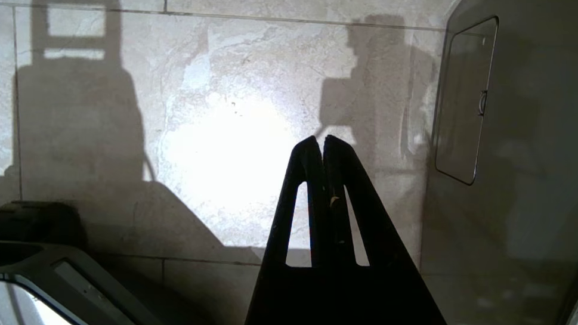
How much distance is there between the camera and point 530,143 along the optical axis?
28.0 cm

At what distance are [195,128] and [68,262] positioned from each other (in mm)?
226

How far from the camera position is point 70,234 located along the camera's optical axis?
48.6 cm

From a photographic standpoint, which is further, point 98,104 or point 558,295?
point 98,104

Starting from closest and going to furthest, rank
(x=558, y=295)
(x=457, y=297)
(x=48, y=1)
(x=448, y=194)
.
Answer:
(x=558, y=295) → (x=457, y=297) → (x=448, y=194) → (x=48, y=1)

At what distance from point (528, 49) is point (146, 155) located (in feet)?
1.435

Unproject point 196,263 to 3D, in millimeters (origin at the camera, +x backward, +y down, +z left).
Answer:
(-531, 139, 127)

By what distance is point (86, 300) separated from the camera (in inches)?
12.22

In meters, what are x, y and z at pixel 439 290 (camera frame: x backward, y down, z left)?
(-0.440, 0.146, -0.172)

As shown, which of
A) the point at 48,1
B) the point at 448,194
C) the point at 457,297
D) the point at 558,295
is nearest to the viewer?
the point at 558,295

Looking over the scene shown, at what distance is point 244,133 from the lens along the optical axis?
1.649 ft

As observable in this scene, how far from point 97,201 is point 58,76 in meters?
0.171

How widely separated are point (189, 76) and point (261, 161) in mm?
142

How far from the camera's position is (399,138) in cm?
49.9

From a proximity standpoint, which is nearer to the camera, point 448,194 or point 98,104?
point 448,194

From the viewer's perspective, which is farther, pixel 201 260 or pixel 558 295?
pixel 201 260

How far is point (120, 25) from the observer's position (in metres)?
0.485

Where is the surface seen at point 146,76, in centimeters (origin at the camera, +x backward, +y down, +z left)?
(-49.4, -11.0, 18.3)

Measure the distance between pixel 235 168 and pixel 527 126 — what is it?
0.337 metres

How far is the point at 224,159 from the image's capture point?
0.509 meters

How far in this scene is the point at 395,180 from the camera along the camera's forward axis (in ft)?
1.666

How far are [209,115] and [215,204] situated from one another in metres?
0.118

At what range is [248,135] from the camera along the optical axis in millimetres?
503
